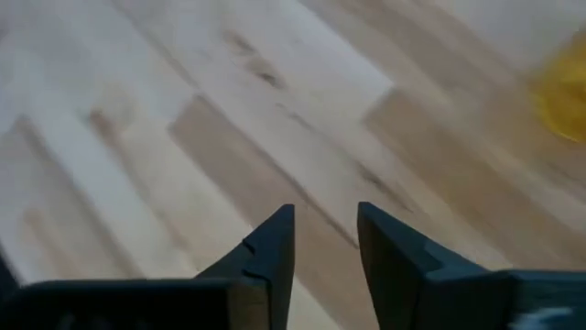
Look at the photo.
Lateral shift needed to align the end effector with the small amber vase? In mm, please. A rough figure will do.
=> right: 133
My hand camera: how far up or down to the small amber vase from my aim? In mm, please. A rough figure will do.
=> up: 37
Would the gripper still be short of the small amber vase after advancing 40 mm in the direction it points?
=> yes
